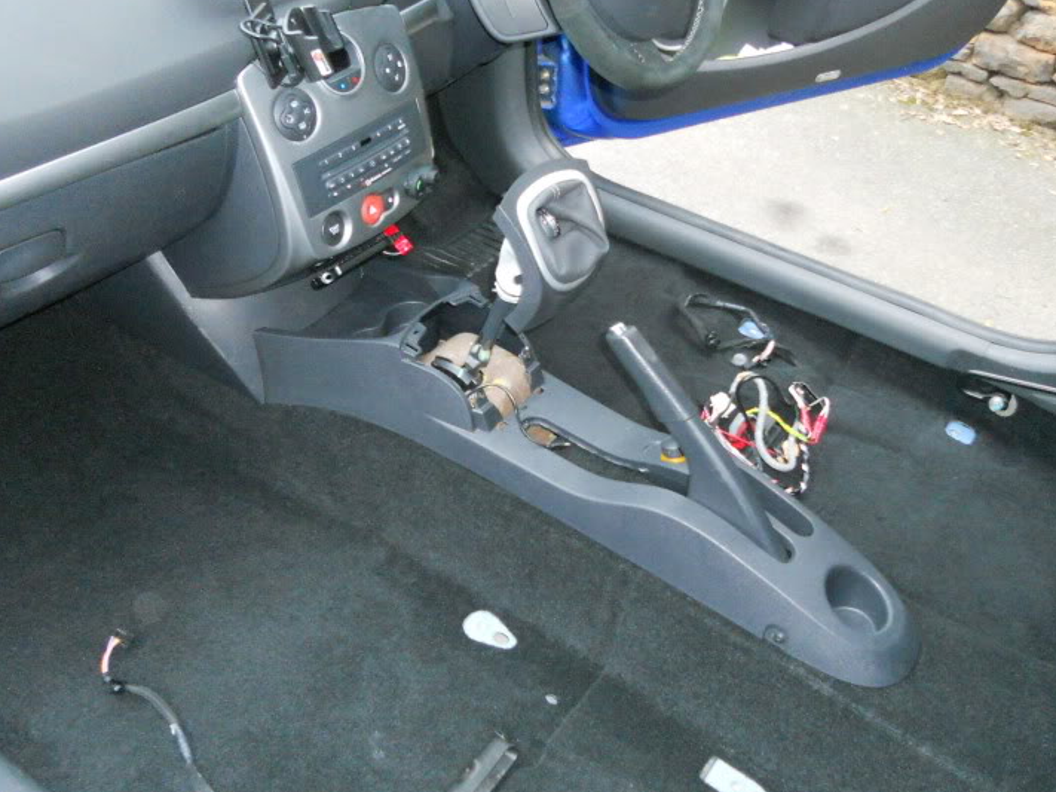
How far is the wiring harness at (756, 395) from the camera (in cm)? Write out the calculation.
Edge pixels: (676, 308), (812, 473)
Physical size: about 28.2 cm
Size in the image = sqrt((812 - 676)^2 + (473 - 308)^2) = 214 px
Focal length: about 1190 px
Distance from the camera = focal length * physical size / size in the image = 1190 * 28.2 / 214 = 156.8 cm
